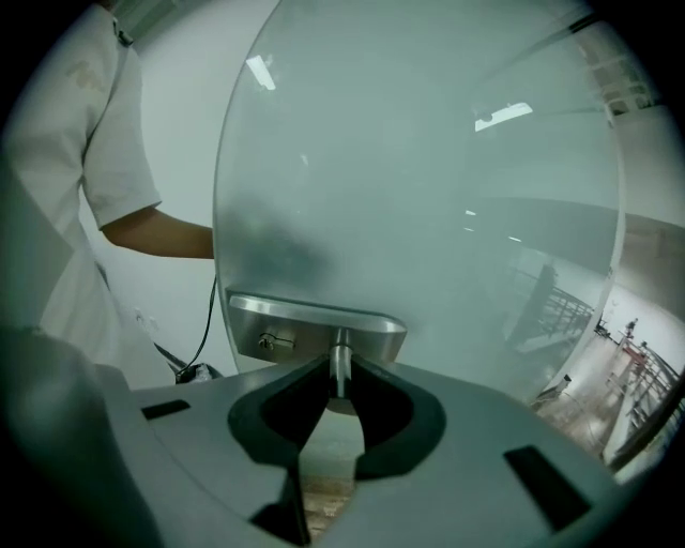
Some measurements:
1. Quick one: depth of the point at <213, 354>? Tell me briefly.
About 59.3 cm from the camera.
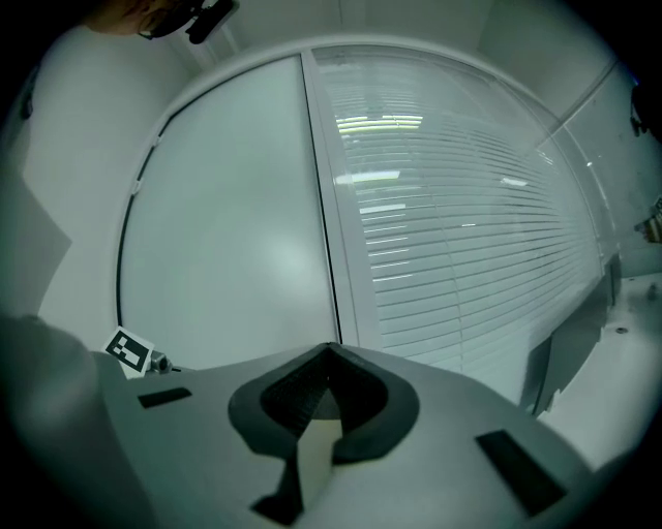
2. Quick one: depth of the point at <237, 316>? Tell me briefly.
About 25.7 cm from the camera.
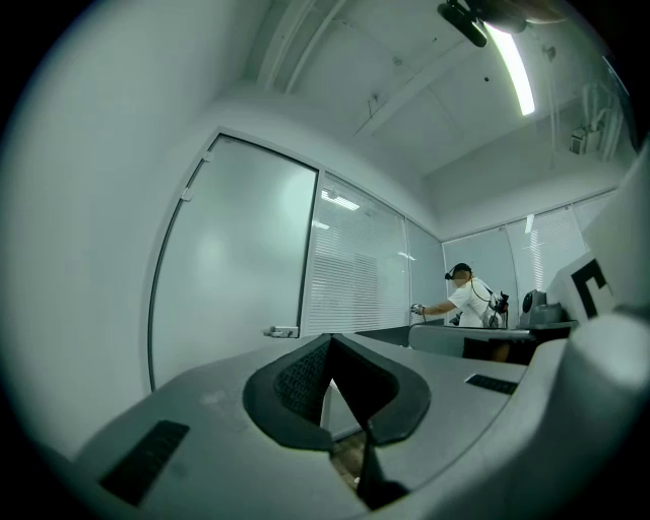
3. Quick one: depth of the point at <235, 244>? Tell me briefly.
About 86.7 cm from the camera.
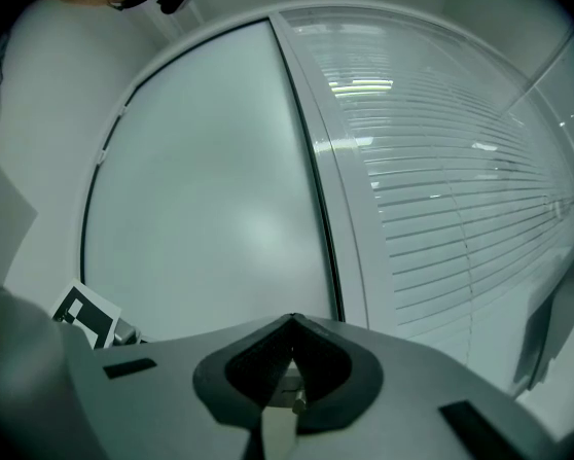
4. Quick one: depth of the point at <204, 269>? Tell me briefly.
About 21.2 cm from the camera.
